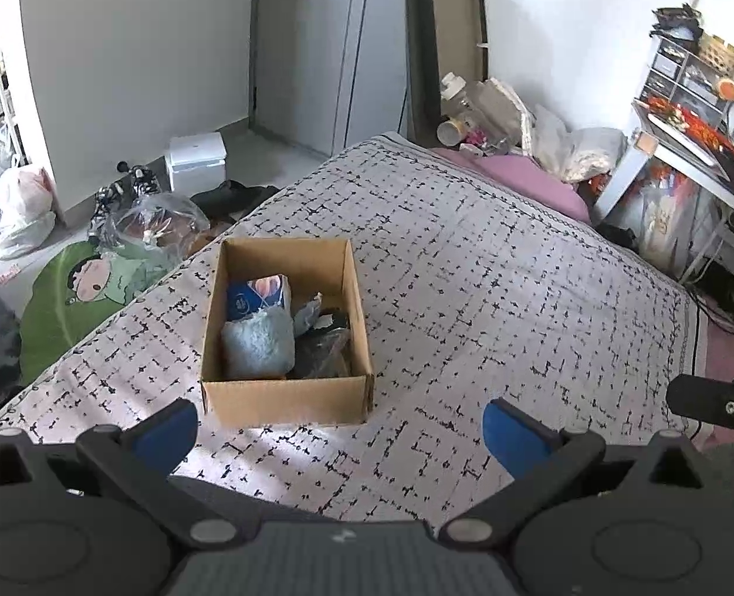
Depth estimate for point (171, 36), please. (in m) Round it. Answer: 1.18 meters
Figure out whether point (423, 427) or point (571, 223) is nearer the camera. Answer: point (423, 427)
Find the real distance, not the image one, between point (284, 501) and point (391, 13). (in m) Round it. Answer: 1.36 meters
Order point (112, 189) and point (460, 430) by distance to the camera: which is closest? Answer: point (460, 430)
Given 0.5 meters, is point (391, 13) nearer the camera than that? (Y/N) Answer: N
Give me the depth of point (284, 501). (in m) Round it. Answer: 0.38 meters
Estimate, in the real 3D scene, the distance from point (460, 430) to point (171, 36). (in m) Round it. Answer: 1.47 meters
